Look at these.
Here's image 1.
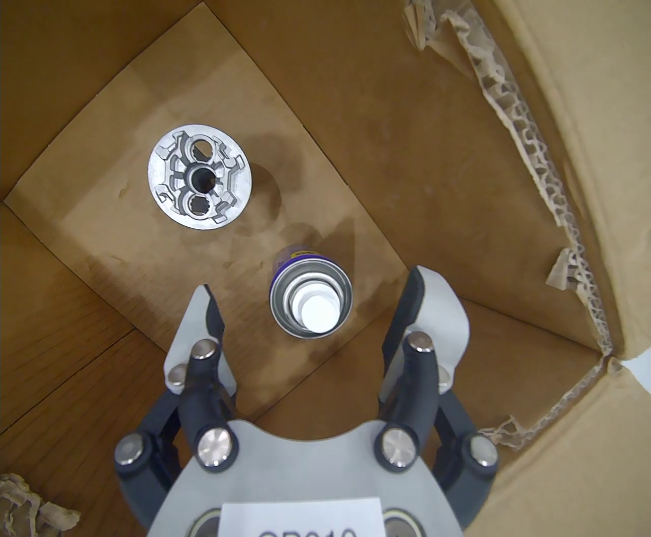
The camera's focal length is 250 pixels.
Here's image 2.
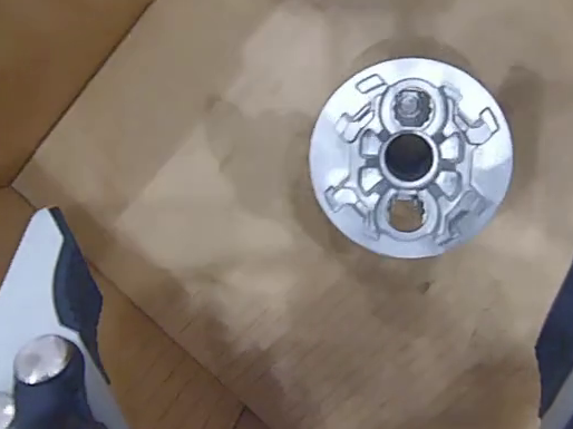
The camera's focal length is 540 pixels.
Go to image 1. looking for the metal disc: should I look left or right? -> Left
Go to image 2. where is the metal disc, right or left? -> Right
